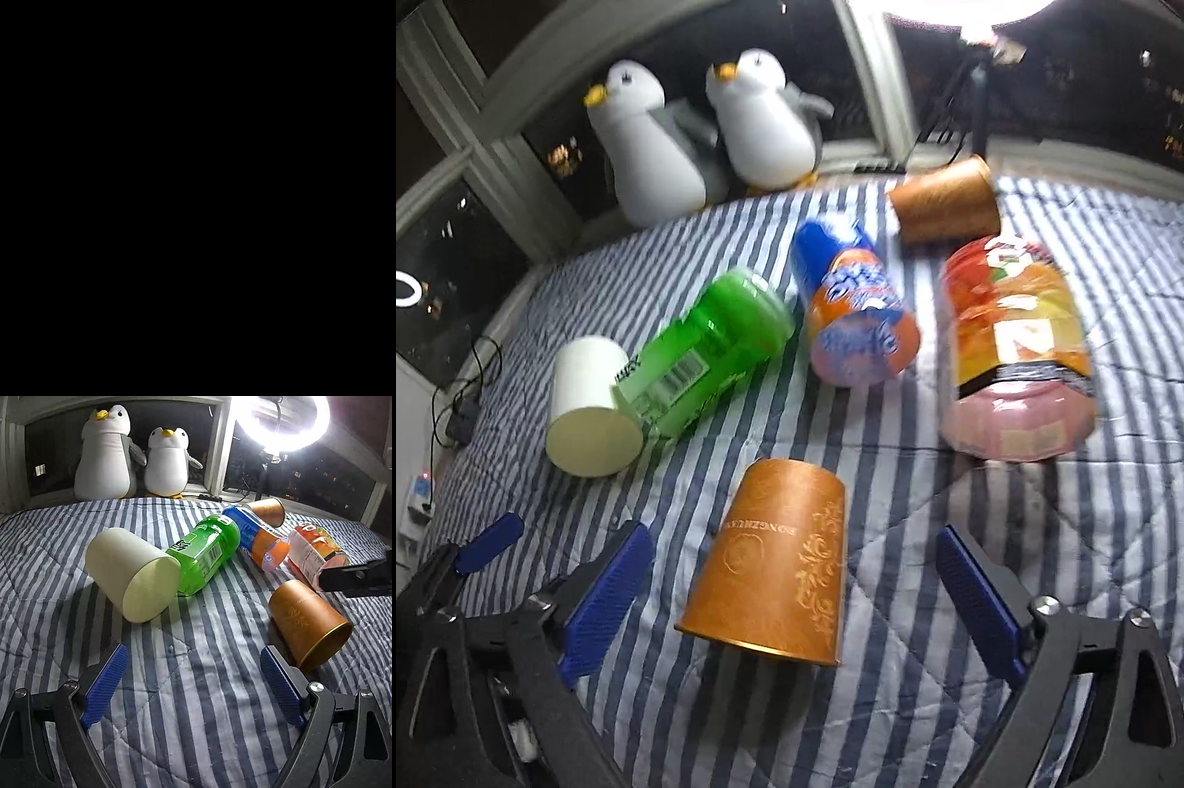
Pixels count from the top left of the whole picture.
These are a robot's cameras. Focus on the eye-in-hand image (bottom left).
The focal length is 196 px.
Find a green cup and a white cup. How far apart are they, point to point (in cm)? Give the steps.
Green cup: at (206, 554), depth: about 20.9 cm
White cup: at (133, 573), depth: about 15.2 cm
Difference in the image plane: about 6.7 cm
Depth difference = 20.9 - 15.2 = 5.7 cm
Straight-line distance = sqrt(difference in the image plane^2 + depth difference^2) = sqrt(6.7^2 + 5.7^2) = 8.8 cm
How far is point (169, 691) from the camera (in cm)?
15.0
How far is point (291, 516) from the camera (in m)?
0.50
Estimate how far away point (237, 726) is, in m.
0.13
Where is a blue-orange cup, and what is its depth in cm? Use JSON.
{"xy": [260, 538], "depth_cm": 26.4}
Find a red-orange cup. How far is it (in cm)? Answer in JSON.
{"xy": [306, 620], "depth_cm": 15.6}
